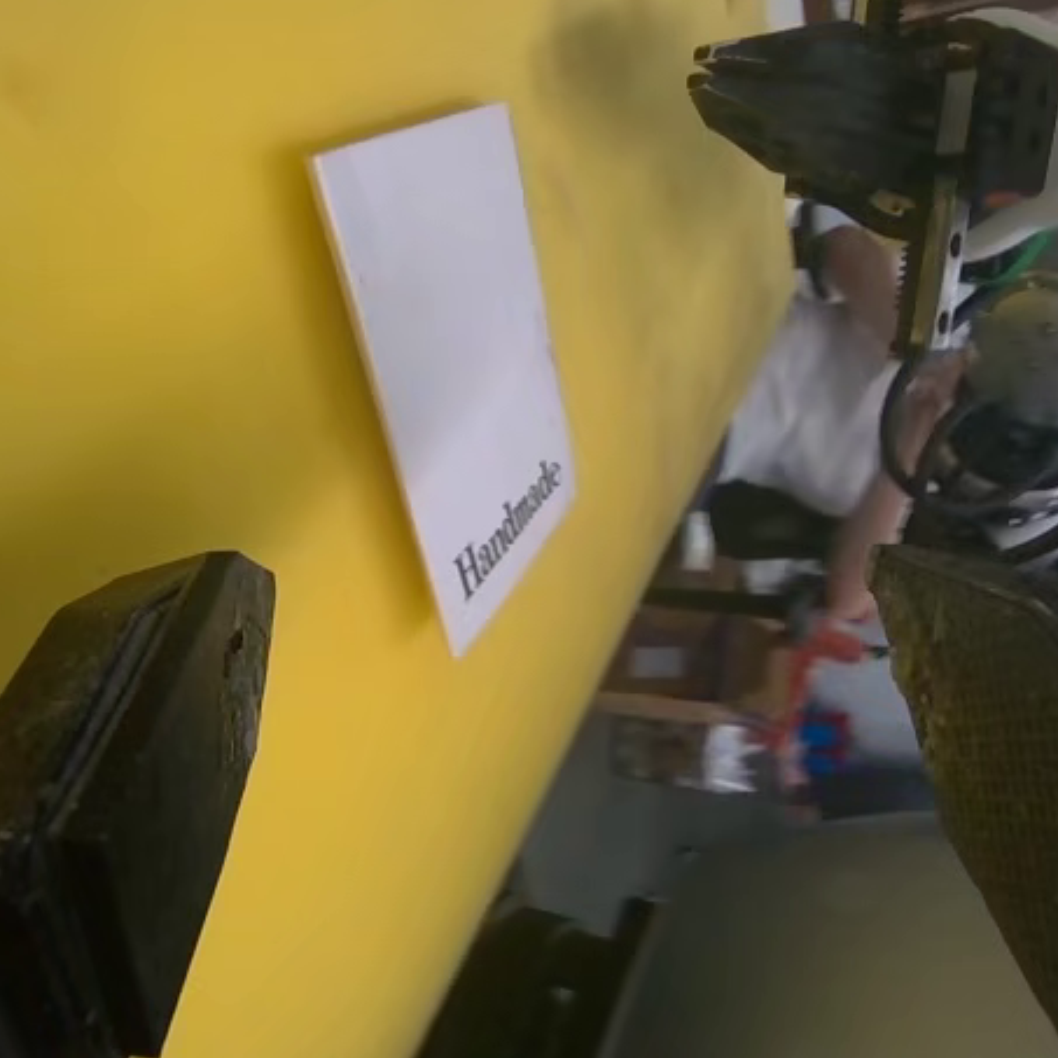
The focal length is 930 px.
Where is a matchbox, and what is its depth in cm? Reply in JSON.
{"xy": [449, 356], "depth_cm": 16.5}
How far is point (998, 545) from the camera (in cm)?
36.1
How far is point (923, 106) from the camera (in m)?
0.216
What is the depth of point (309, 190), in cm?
14.1
